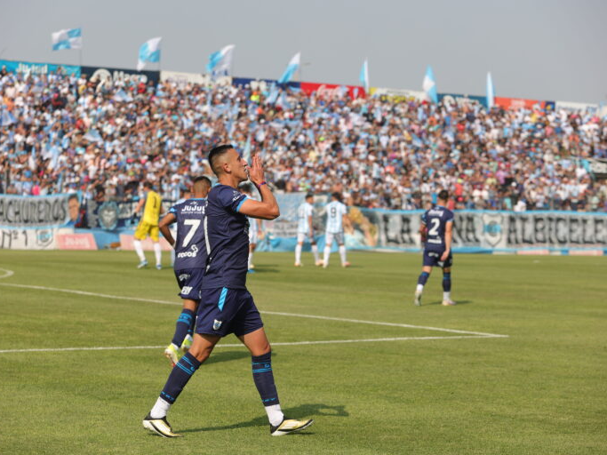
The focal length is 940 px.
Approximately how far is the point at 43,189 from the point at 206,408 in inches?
1392

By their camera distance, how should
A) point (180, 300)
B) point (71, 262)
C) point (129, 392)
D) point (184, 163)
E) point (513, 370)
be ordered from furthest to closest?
point (184, 163) > point (71, 262) > point (180, 300) > point (513, 370) > point (129, 392)

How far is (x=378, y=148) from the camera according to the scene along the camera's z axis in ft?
178

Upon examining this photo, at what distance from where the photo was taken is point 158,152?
46.9 meters

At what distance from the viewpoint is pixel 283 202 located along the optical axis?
132 feet

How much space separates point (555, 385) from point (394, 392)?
181 centimetres

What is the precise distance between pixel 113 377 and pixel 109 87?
42.8 m

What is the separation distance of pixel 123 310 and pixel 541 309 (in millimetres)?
7779

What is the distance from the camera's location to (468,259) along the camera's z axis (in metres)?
37.0

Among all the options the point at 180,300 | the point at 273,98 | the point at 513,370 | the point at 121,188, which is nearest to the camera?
the point at 513,370

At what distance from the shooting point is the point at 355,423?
750 centimetres

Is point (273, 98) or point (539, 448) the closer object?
point (539, 448)

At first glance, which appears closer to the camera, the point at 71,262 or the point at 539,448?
the point at 539,448

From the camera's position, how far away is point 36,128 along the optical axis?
4469cm

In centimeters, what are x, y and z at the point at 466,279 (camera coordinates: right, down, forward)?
(447, 143, 2578)

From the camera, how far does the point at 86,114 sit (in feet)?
155

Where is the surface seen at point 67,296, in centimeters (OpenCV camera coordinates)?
(-449, 131, 1780)

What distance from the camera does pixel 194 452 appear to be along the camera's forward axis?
21.0ft

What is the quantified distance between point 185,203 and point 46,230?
27.5 m

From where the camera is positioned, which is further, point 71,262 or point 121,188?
point 121,188

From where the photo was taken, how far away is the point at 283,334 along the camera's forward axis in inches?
519

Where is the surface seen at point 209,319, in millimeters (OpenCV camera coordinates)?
(-695, 679, 6920)

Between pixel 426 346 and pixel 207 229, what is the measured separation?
5.96 metres
